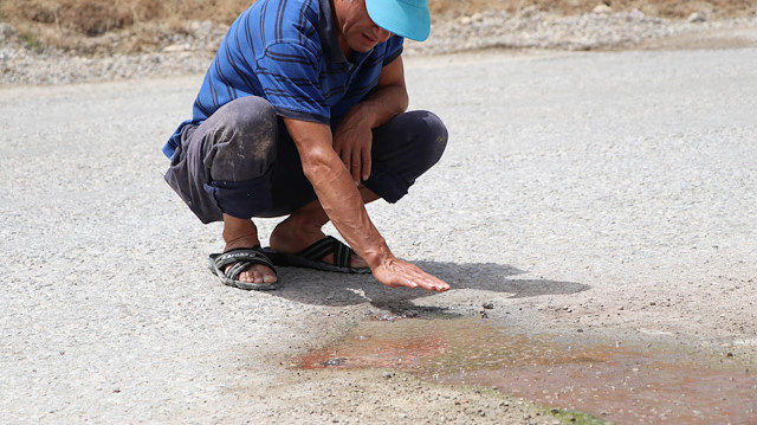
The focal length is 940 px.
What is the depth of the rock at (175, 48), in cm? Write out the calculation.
Edge pixels: (163, 49), (190, 47)
Physical size: about 31.5 cm
Size in pixels = sqrt((190 - 163)^2 + (49 - 47)^2) = 27 px
Distance from the camera = focal length * physical size / size in pixels = 940 * 31.5 / 27 = 1096.7 cm
